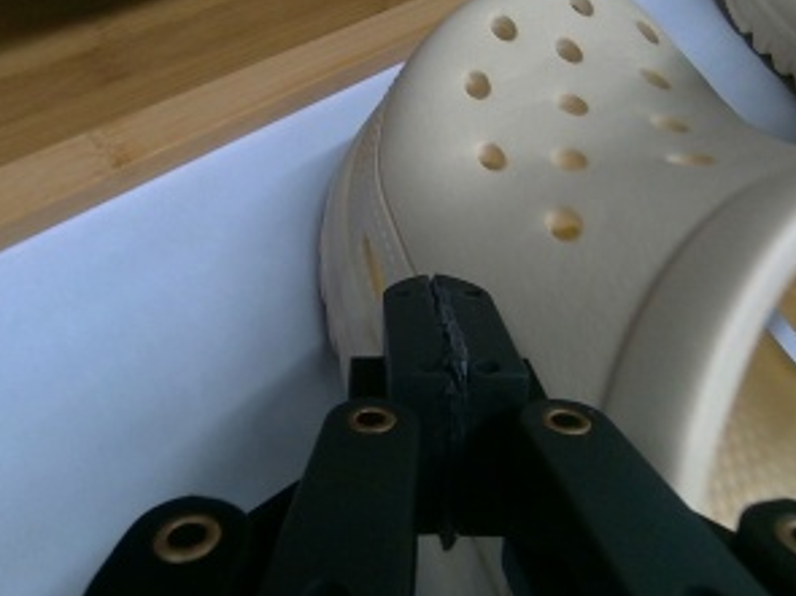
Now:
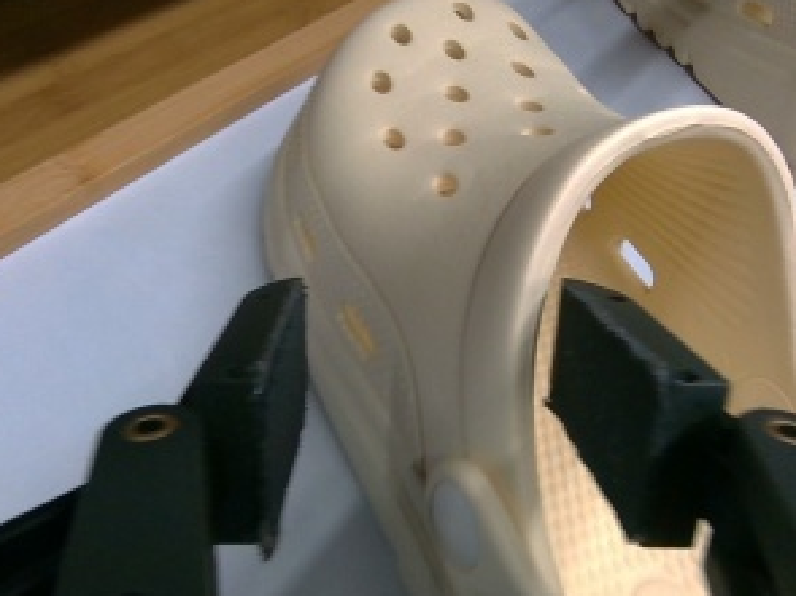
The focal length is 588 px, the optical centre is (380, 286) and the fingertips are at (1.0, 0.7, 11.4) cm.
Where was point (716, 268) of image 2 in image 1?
out of view
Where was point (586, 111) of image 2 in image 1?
[751, 137]
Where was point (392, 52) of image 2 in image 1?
[493, 49]
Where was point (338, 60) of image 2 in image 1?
[426, 54]
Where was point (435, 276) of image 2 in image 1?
[554, 354]
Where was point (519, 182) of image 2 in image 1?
[682, 230]
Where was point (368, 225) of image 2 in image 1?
[455, 266]
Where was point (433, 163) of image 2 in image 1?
[544, 192]
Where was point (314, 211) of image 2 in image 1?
[385, 239]
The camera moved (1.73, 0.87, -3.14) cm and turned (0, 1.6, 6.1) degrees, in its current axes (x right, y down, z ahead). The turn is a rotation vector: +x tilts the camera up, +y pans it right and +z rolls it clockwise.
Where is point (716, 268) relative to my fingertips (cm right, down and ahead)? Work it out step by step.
Match in image 1: out of view, so can't triangulate
Estimated depth ≈ 15.9 cm
Right of the camera = (x − centre x) × depth ÷ focal length = (716 − 380) × 15.9 ÷ 588 = 9.1 cm
Down from the camera = (y − centre y) × depth ÷ focal length = (268 − 286) × 15.9 ÷ 588 = -0.5 cm
Offset = (right, down, depth) − fingertips = (9.1, -0.5, 15.9) − (1.0, 0.7, 11.4) = (8.1, -1.2, 4.5) cm
Would the fingertips close on that exact spot? no
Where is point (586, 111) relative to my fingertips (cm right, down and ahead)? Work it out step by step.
Match in image 1: (751, 137)
Lens distortion: small
Corrected for the turn = (751, 137) rotated by (0, -1.6, -6.1) degrees = (711, 102)
Disparity in x = 711 − 586 = 125 px
Pixels from centre = 711 − 380 = 331 px
Depth = (focal length × move right − pixels from centre × move ahead) ÷ disparity = (588 × 1.73 − 331 × (-3.14)) ÷ 125 = (1017.24 − (-1039.34)) ÷ 125 = 2056.58 ÷ 125 = 16.5 cm
Right of the camera = (x − centre x) × depth ÷ focal length = (586 − 380) × 16.5 ÷ 588 = 5.8 cm
Down from the camera = (y − centre y) × depth ÷ focal length = (111 − 286) × 16.5 ÷ 588 = -4.9 cm
Offset = (right, down, depth) − fingertips = (5.8, -4.9, 16.5) − (1.0, 0.7, 11.4) = (4.8, -5.6, 5.1) cm
Would the fingertips close on that exact spot? no
